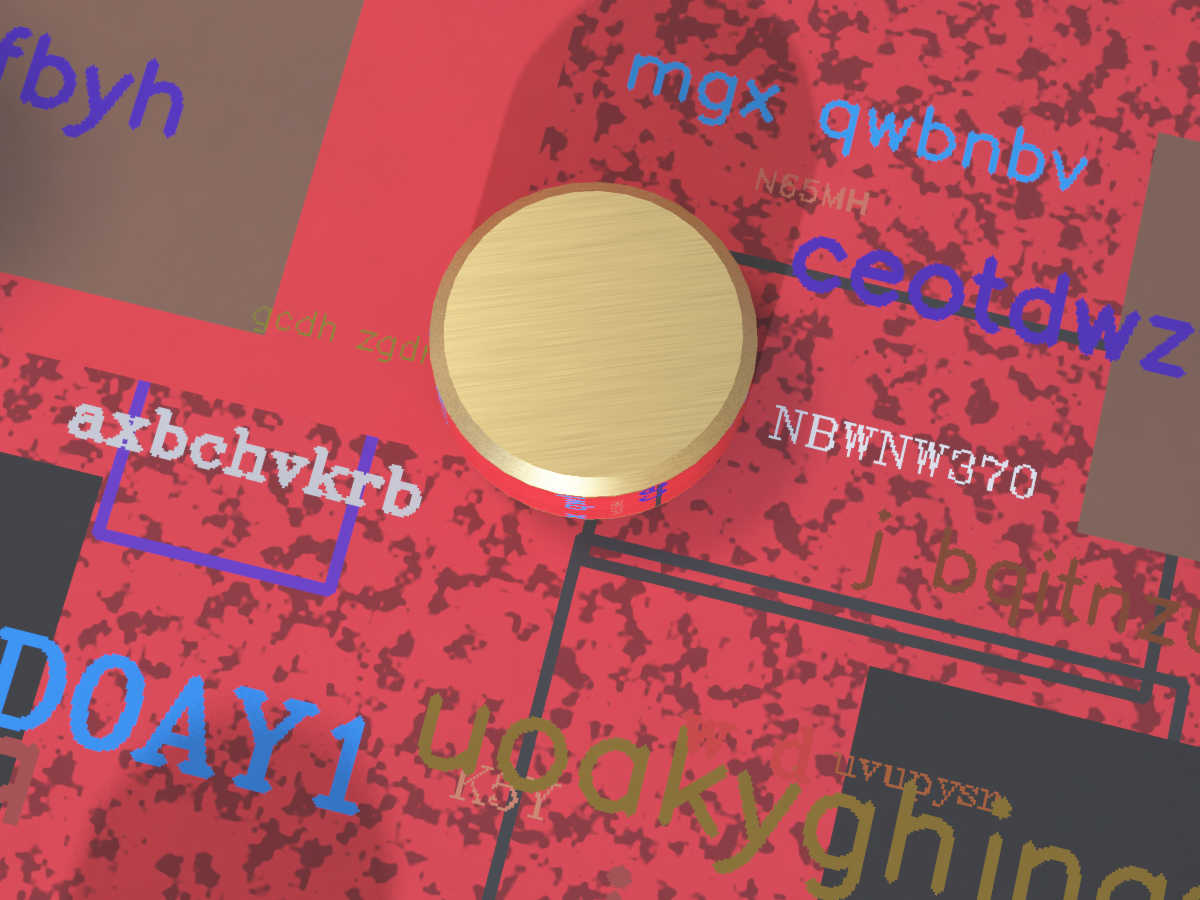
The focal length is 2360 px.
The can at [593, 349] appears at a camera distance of 60.5 cm.
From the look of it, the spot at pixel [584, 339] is 60.6 cm from the camera.
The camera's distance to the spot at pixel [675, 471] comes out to 60.1 cm.
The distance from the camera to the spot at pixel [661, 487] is 60.6 cm.
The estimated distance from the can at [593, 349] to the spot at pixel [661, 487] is 4.0 cm.
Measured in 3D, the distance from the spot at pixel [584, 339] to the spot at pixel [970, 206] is 12.2 cm.
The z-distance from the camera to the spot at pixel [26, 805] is 61.1 cm.
